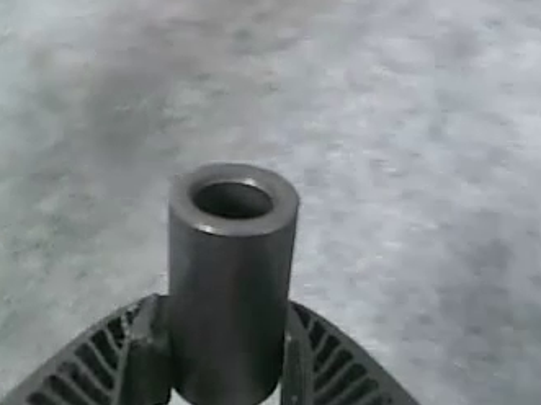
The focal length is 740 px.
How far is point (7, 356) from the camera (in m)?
0.24
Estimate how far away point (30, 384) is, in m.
0.10
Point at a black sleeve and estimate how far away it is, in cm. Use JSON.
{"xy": [231, 281], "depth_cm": 11.1}
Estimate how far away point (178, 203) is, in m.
0.11
